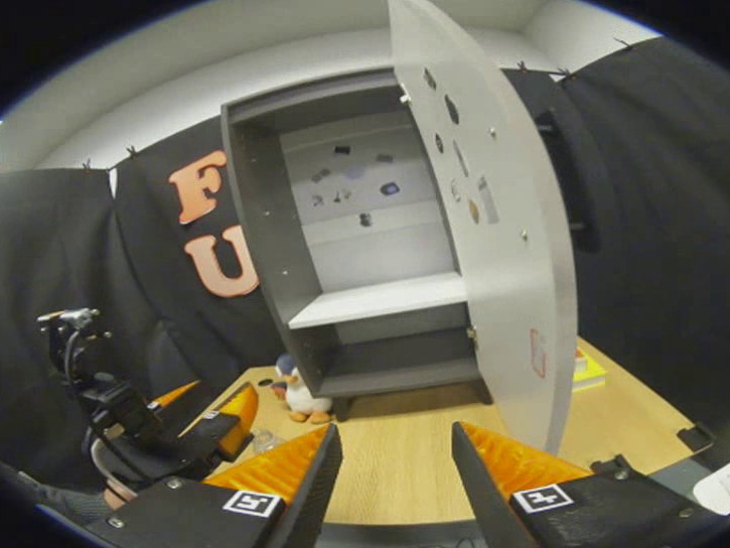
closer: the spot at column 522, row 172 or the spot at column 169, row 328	The spot at column 522, row 172.
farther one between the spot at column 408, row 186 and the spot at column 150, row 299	The spot at column 150, row 299.
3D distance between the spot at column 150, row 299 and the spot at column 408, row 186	1.13 metres.
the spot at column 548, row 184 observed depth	0.16 metres.
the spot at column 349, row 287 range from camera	0.99 metres.
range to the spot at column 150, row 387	1.09 metres.
